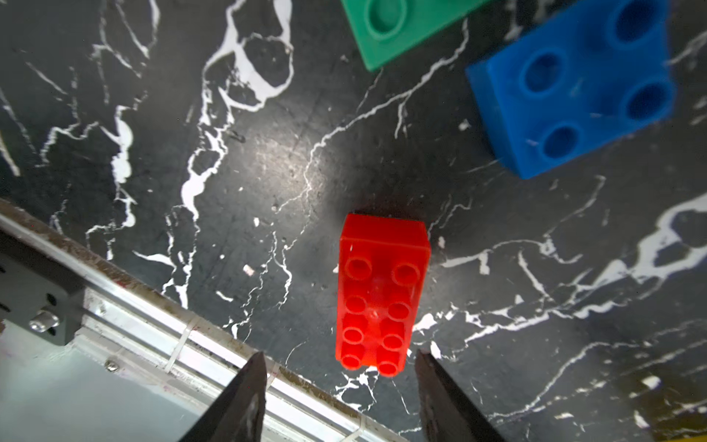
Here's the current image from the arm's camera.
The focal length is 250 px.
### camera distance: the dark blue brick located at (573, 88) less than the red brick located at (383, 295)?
Yep.

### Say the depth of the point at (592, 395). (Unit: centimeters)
12.7 centimeters.

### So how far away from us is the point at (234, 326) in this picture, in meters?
0.148 meters.

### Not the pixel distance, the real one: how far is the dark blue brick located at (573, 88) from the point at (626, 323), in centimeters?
10.7 centimeters.

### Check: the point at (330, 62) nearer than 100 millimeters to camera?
Yep.

